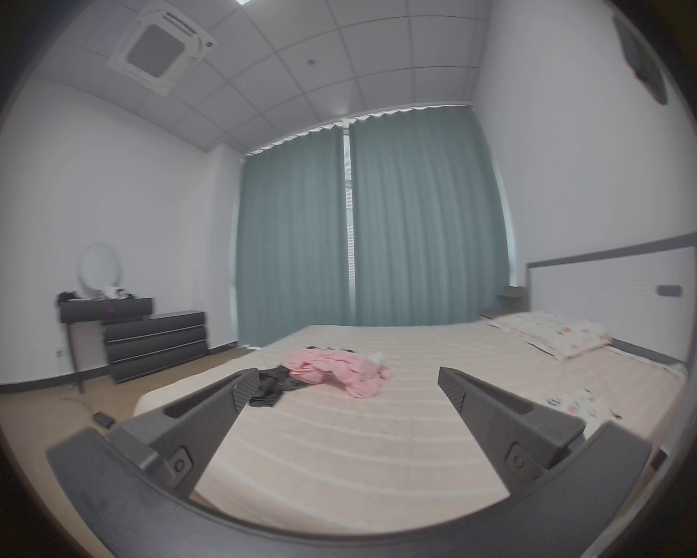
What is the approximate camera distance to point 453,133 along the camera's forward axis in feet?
5.363

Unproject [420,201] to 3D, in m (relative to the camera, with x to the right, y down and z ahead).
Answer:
(0.730, -0.782, 1.745)

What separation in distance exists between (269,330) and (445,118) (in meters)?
3.385

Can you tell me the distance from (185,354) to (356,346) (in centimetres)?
206.4

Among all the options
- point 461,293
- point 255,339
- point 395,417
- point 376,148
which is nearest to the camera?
point 395,417

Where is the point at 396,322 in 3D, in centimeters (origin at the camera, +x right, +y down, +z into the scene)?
(47.7, 42.0, 180.1)

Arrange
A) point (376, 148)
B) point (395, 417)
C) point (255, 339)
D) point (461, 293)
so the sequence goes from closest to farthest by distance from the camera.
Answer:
point (395, 417)
point (461, 293)
point (376, 148)
point (255, 339)

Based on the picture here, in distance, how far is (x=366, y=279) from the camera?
74.69 inches

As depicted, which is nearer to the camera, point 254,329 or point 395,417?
point 395,417

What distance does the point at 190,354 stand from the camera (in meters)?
1.728

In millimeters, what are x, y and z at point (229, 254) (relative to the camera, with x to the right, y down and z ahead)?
(-1627, -349, 2329)

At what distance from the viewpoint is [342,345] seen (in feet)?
3.744

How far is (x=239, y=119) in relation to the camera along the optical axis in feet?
5.508

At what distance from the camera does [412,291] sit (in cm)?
177.2

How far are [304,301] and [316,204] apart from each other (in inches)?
43.60

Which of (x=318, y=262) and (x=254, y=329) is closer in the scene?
(x=318, y=262)

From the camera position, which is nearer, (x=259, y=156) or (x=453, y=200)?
(x=453, y=200)

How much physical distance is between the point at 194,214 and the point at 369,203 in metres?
2.330

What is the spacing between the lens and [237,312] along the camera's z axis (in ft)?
7.687

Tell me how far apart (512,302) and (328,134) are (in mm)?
2801

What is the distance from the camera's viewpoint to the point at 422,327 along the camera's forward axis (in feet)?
4.690

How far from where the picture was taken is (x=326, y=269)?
78.80 inches

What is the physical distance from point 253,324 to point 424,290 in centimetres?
209.1
